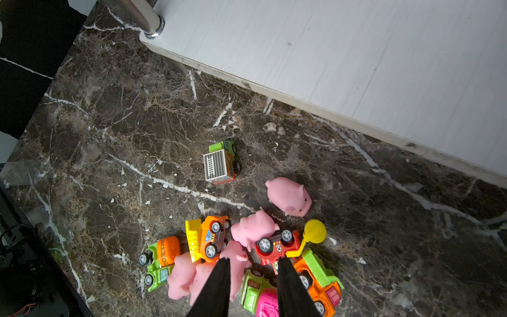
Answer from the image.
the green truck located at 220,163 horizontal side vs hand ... left
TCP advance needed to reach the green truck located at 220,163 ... 10.9 cm
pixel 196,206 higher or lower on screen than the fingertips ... higher
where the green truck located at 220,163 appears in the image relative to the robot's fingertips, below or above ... above
